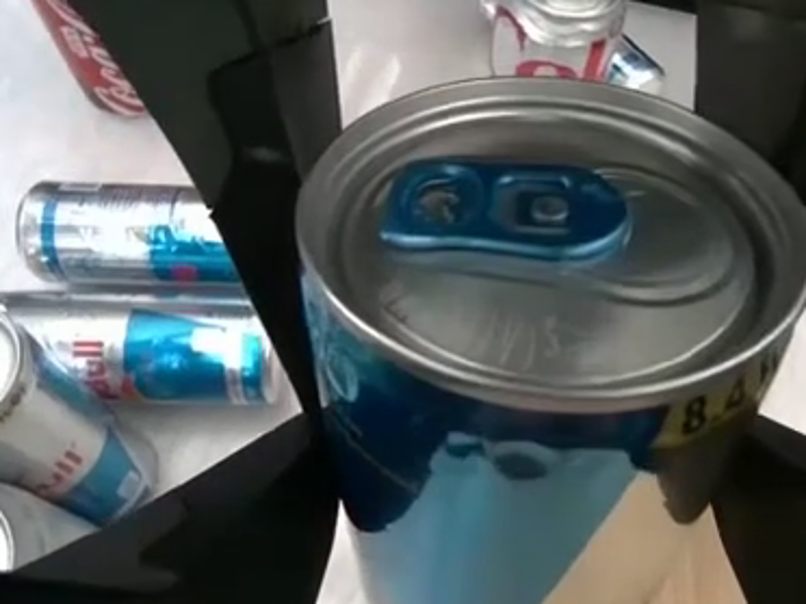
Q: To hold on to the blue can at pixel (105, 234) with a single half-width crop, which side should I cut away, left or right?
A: right
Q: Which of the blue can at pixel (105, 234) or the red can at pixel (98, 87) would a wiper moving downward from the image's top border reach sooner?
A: the red can
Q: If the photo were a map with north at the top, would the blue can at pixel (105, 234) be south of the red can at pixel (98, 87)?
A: yes
